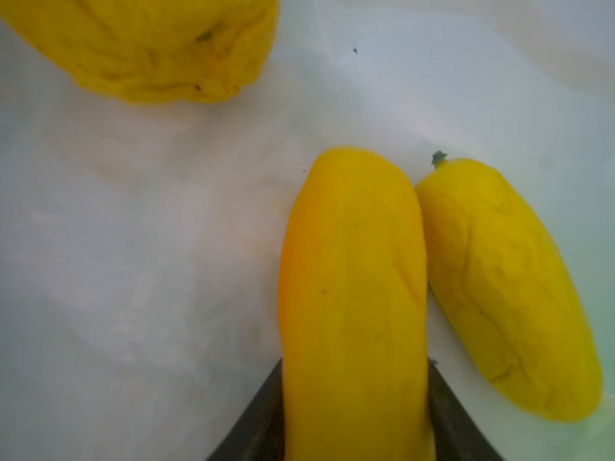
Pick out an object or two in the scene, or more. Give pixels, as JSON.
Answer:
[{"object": "long yellow fruit", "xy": [354, 259]}]

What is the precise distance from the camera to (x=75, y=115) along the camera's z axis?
9.8 centimetres

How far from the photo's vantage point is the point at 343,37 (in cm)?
11.9

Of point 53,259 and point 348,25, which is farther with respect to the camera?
point 348,25

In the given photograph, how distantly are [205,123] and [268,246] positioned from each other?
5.0 centimetres

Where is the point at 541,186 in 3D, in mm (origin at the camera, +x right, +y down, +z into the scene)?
(143, -25, 135)

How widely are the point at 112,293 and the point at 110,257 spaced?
11 millimetres

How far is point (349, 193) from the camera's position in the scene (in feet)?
0.240

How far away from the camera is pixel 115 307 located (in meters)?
0.098

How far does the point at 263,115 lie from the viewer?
11.0 cm

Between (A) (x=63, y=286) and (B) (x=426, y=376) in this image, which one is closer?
(B) (x=426, y=376)

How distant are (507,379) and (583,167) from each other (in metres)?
0.153

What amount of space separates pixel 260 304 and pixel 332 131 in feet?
0.248

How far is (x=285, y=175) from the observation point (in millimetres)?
110

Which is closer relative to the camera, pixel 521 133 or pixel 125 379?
pixel 125 379

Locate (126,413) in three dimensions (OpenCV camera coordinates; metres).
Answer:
(-0.058, 0.056, 0.097)

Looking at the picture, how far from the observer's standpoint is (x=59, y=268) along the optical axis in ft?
0.315

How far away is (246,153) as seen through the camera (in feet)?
0.354
